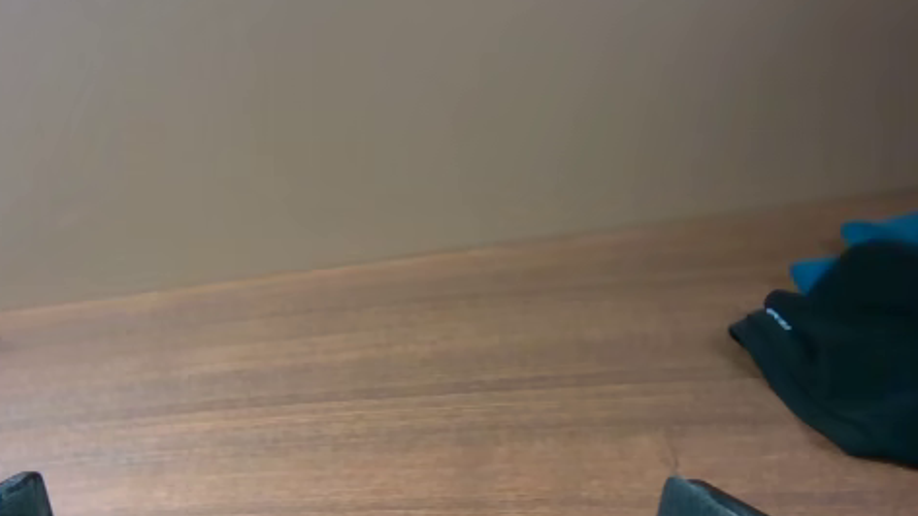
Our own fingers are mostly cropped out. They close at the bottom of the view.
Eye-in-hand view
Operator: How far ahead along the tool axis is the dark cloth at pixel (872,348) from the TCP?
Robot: ~22.3 cm.
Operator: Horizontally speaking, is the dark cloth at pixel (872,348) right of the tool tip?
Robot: Yes.
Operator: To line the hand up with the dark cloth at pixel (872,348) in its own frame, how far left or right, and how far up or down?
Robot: Right: 27.3 cm, down: 10.6 cm.
